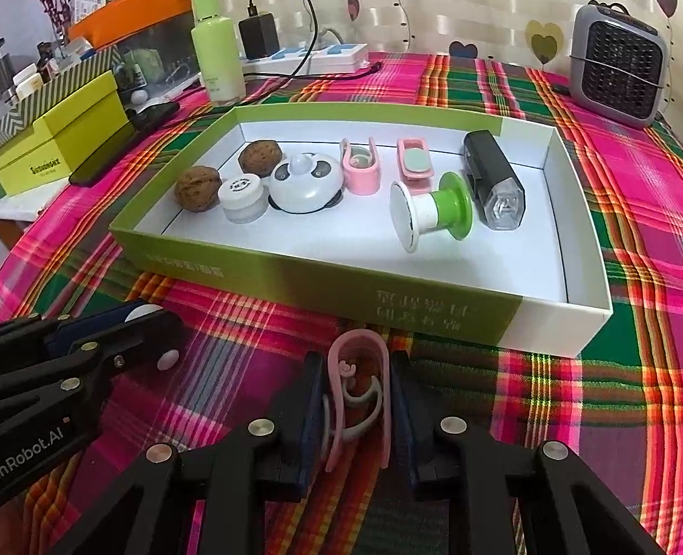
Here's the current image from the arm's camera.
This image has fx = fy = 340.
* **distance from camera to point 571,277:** 13.1 centimeters
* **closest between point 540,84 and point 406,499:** point 406,499
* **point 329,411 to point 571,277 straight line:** 12.2 centimeters
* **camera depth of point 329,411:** 11.1 centimeters
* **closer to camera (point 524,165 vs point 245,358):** point 245,358
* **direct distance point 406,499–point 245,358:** 8.6 centimeters
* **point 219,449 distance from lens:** 6.9 centimeters
